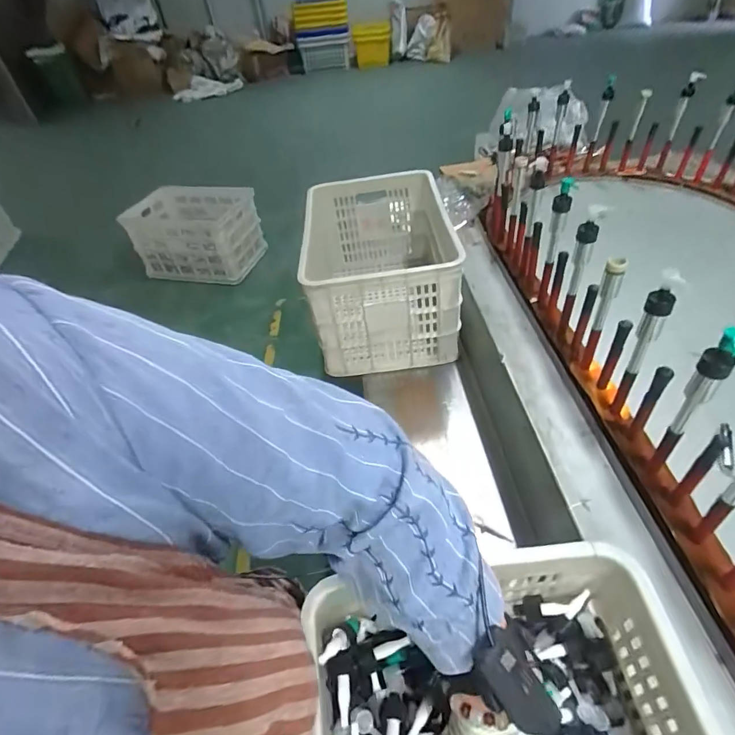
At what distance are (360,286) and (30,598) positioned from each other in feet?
2.630

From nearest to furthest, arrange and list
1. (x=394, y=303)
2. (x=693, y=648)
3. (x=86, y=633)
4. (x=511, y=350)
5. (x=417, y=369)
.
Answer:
(x=86, y=633)
(x=693, y=648)
(x=511, y=350)
(x=394, y=303)
(x=417, y=369)

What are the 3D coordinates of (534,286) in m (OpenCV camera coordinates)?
(0.352, -0.171, 0.908)

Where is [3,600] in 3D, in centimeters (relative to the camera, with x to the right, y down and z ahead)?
(-11.9, 7.6, 14.1)

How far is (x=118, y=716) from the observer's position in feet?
0.504

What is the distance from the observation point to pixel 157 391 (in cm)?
19.2

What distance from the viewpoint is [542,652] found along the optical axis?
0.504m

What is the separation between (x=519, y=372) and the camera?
81.4 cm

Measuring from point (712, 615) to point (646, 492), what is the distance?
0.146 meters

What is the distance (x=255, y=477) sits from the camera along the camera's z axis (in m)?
0.239

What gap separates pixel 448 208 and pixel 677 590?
3.525 ft

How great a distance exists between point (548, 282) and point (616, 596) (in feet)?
1.883

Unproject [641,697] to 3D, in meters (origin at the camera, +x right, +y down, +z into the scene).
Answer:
(0.283, 0.339, 0.442)

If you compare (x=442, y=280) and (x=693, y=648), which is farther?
(x=442, y=280)

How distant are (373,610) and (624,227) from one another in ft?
3.700

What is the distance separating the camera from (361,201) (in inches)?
52.89

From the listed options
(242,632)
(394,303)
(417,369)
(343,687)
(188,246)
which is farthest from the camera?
(188,246)

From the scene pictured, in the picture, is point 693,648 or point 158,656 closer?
point 158,656

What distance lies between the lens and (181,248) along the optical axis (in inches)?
103.02

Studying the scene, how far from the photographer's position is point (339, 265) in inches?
58.41

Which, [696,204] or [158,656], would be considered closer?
[158,656]

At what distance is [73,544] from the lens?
16.4 centimetres
